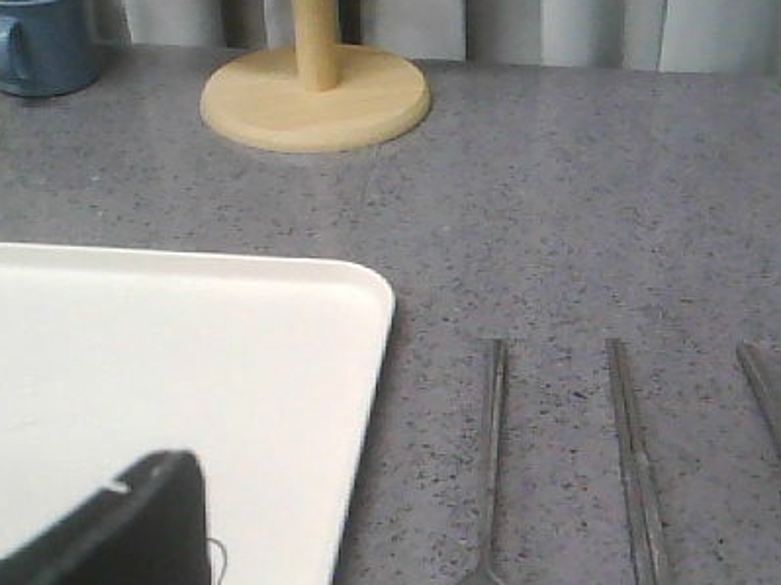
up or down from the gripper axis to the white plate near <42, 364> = down
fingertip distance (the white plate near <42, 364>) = 0.367 m
